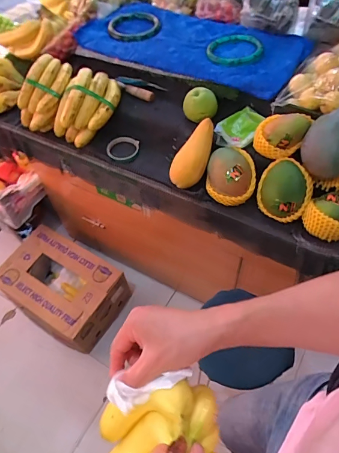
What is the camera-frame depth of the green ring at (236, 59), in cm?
92.6
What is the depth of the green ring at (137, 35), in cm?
104.5
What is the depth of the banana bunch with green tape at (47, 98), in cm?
97.7
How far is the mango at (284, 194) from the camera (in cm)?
76.6
